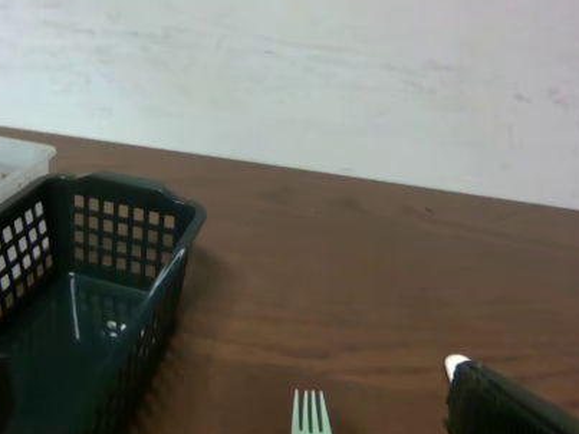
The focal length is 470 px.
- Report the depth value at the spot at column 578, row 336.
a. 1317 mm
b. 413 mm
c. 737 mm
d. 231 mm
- b. 413 mm
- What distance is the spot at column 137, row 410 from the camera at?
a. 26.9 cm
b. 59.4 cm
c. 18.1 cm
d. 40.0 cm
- a. 26.9 cm
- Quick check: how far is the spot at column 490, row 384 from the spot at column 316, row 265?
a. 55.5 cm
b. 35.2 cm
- b. 35.2 cm
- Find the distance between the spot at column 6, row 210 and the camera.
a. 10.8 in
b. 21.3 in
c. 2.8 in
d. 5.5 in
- a. 10.8 in
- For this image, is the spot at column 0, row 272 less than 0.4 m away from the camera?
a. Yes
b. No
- a. Yes
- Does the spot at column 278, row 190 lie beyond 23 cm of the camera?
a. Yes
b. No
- a. Yes
